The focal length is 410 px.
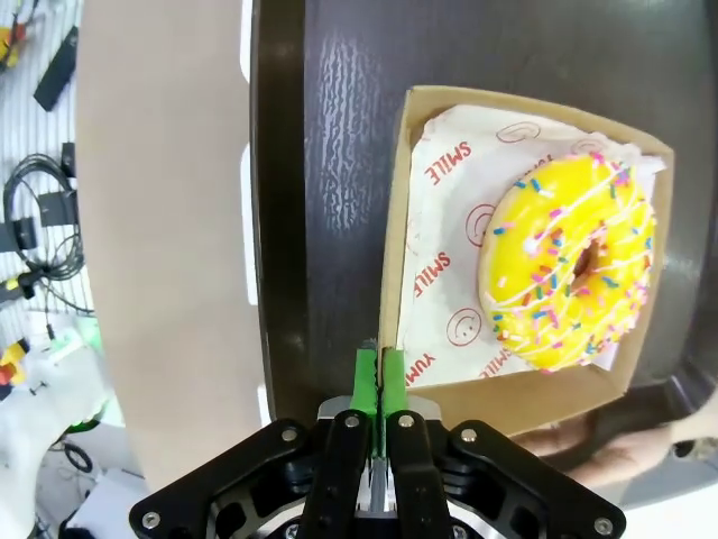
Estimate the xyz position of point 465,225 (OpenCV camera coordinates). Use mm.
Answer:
(41, -21, 157)

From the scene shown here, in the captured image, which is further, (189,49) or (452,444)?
(189,49)

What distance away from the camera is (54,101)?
0.514 meters

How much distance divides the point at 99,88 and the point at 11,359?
62.9 centimetres

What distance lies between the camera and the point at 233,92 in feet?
1.233

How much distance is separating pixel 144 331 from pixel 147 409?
0.125 metres

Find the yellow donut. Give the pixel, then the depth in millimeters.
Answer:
[567, 262], 141 millimeters

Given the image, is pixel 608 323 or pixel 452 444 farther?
pixel 608 323

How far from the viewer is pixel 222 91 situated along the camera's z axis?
376 millimetres

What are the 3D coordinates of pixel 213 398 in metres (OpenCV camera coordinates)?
(-0.186, 0.152, 0.482)

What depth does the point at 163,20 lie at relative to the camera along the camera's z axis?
354mm

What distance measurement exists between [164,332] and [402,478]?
0.454 metres

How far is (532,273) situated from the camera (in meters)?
0.138

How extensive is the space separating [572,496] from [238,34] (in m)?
0.448

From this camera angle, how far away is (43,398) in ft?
1.625

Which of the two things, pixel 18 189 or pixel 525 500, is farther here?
pixel 18 189

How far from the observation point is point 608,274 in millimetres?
155

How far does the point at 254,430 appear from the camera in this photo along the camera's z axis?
0.491m

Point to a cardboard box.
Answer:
[505,398]
